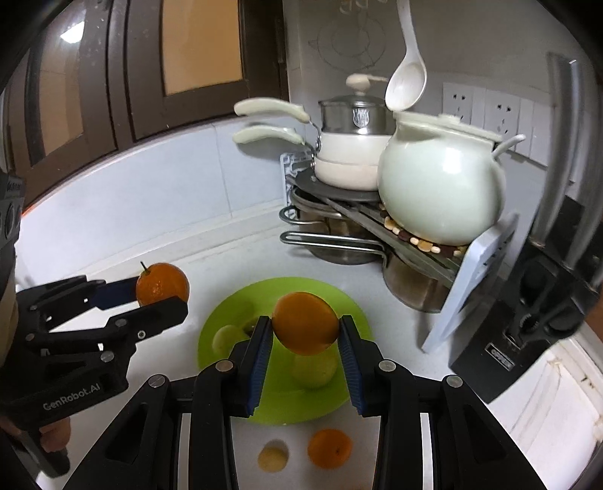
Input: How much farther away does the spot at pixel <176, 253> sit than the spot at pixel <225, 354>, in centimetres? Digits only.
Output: 21.2
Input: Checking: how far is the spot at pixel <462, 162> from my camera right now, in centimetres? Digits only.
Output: 15.4
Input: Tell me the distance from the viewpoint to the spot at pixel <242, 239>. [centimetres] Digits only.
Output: 49.6
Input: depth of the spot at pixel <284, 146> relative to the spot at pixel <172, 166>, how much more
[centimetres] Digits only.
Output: 8.1
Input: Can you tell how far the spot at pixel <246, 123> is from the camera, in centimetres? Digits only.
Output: 38.4
